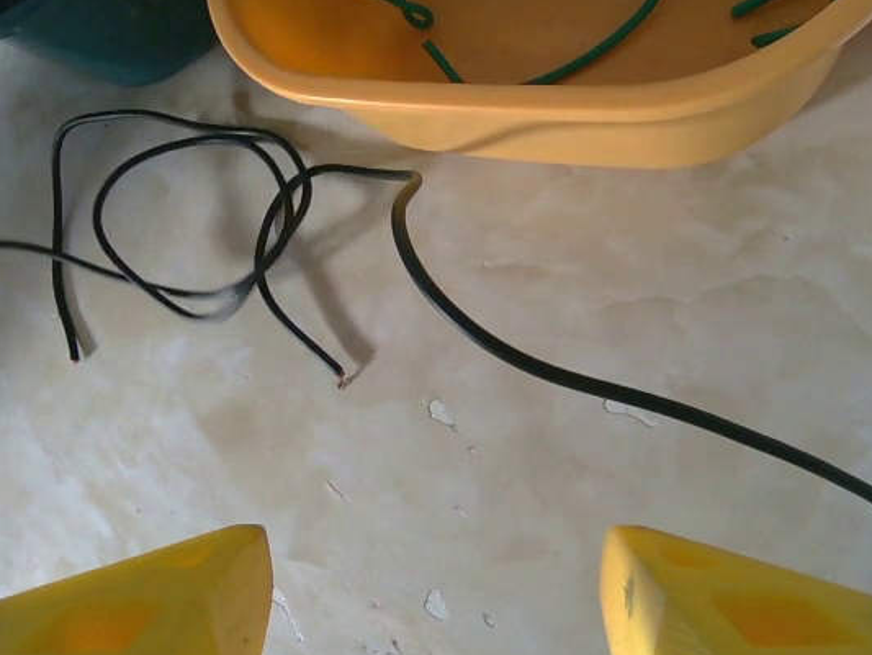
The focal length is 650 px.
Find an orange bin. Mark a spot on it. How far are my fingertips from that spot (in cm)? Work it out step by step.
Where the fingertips would meet: at (436, 558), depth ~ 9.3 cm
Orange bin: at (684, 94), depth ~ 11.2 cm
Ahead = object depth - fingertip depth = 11.2 - 9.3 = 1.9 cm
Right of the fingertips ~ 4.4 cm
Down from the fingertips ~ -7.4 cm
Distance = sqrt(ahead**2 + right**2 + down**2) = sqrt(1.9**2 + 4.4**2 + (-7.4)**2) = 8.8 cm
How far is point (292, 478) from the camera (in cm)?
20.9
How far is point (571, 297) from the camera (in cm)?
18.2
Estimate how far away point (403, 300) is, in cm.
20.3
